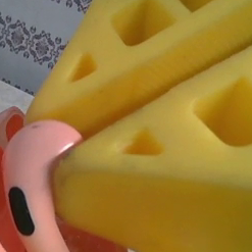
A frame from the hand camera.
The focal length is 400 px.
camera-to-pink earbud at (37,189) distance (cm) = 6.2
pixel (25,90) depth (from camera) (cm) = 86.7
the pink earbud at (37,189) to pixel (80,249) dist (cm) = 2.0
